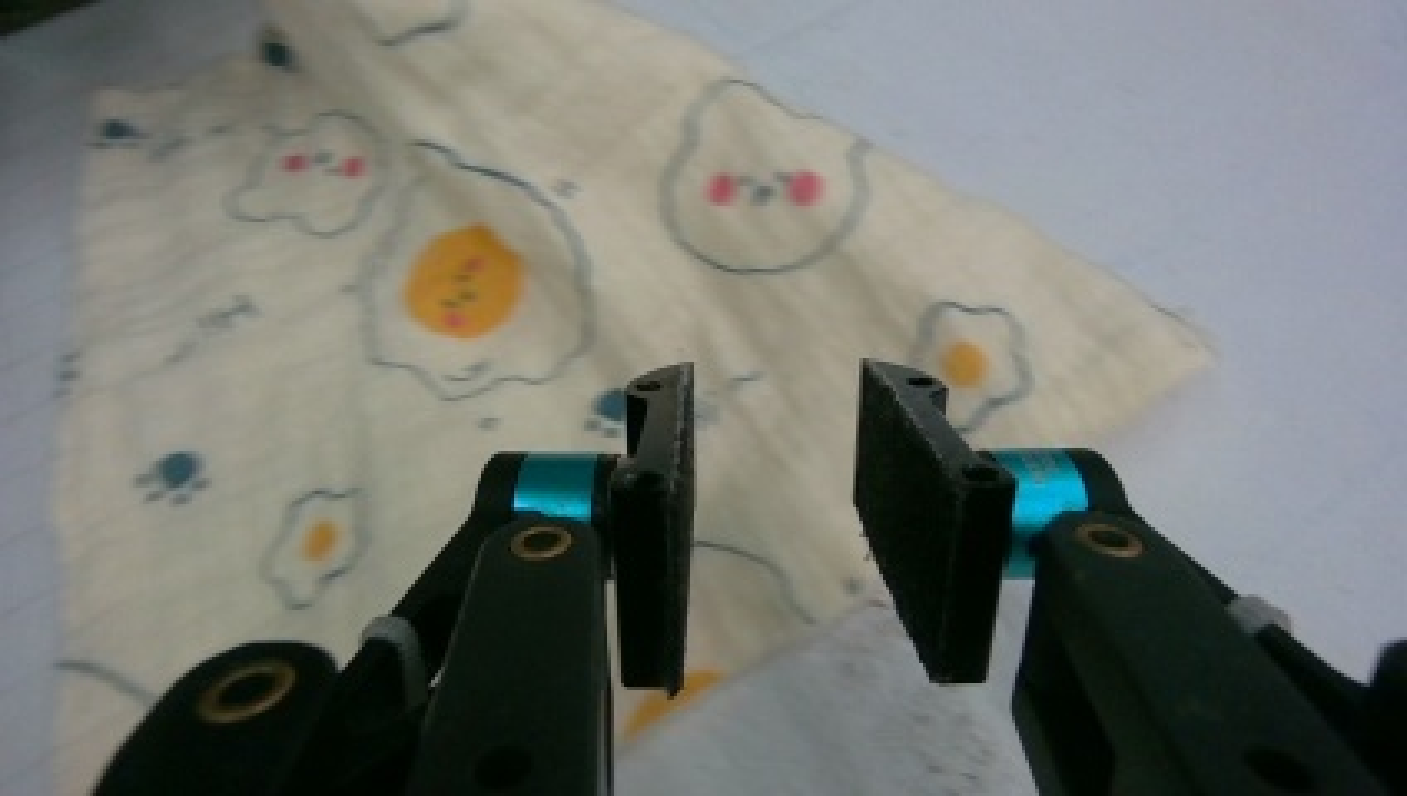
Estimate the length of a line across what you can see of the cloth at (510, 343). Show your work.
True span ≈ 27.7 cm
Edge pixels: (69, 412), (1073, 257)
Span in the image = √((1073 − 69)² + (412 − 257)²) = 1016 px
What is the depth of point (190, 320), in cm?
20.8
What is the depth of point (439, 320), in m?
0.201
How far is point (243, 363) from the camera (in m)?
0.200
